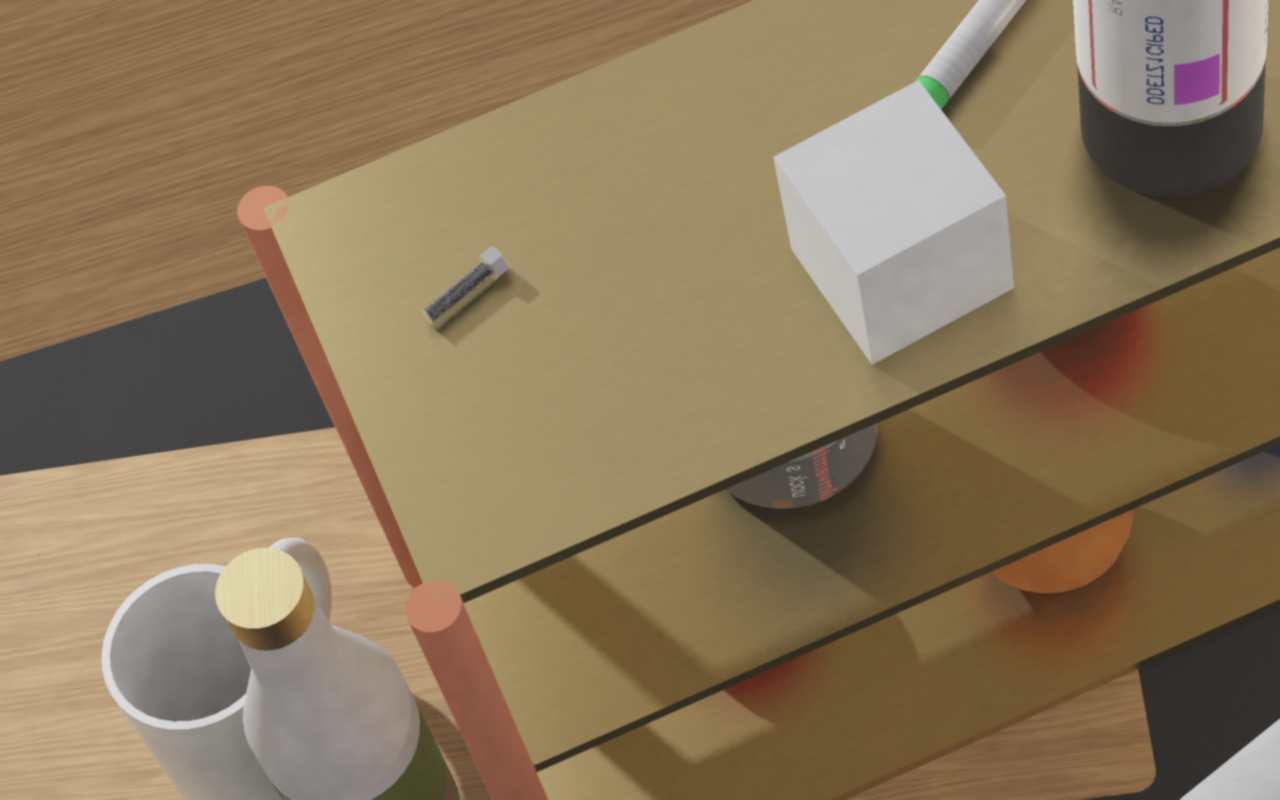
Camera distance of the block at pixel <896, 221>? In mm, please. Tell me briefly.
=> Roughly 975 mm from the viewpoint.
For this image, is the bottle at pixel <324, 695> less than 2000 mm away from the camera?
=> yes
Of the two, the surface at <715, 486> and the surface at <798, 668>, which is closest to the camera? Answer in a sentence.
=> The surface at <715, 486> is nearer the lens.
